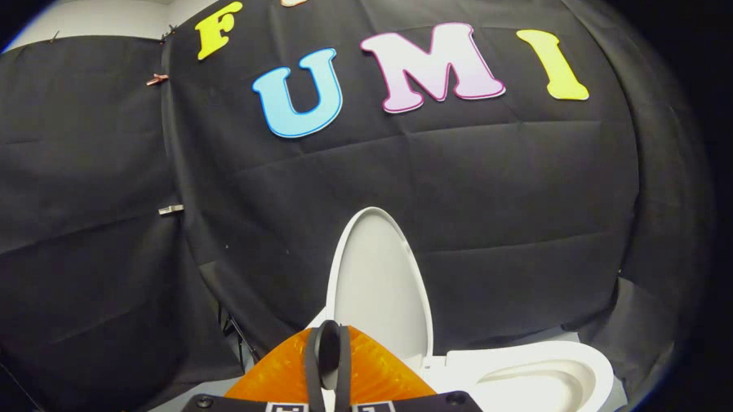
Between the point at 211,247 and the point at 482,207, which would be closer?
the point at 482,207

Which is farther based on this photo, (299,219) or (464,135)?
(299,219)

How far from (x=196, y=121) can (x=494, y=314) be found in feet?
4.64

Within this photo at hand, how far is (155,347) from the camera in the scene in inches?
28.99

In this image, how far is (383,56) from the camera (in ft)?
2.28

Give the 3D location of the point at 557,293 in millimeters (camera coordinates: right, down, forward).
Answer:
(668, 314, 694)

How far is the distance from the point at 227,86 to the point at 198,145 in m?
0.30

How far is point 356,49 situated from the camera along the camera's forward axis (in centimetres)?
72.0

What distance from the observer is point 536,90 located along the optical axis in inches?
23.69

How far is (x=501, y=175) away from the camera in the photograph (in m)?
0.67

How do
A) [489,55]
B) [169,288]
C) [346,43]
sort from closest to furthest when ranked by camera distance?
[489,55], [346,43], [169,288]

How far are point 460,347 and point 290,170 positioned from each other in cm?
95.1

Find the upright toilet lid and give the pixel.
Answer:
(378, 281)

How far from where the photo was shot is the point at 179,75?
2.977ft

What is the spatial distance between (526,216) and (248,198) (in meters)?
0.92

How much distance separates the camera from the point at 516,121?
2.079 ft

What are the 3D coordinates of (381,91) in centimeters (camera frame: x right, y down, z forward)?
(5.3, -38.4, 72.1)

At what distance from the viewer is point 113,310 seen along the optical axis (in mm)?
620
